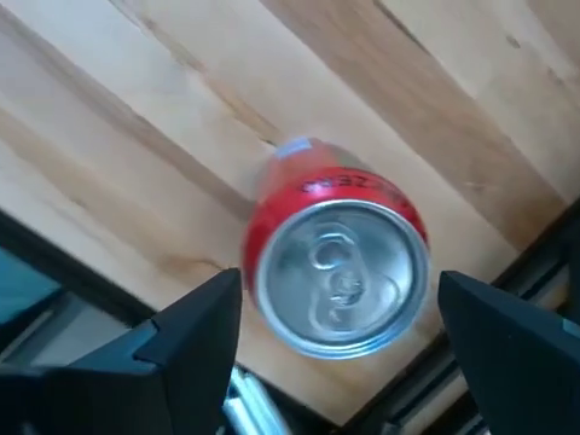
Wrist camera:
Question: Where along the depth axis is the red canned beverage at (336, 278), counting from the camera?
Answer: ~12.1 cm

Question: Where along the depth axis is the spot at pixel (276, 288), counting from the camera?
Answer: ~12.2 cm

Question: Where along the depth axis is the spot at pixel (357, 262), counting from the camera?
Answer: ~12.0 cm

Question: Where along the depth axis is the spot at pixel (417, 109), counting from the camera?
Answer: ~22.6 cm

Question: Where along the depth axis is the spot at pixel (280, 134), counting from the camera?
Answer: ~22.7 cm

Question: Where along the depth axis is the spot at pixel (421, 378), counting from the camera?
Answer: ~27.0 cm

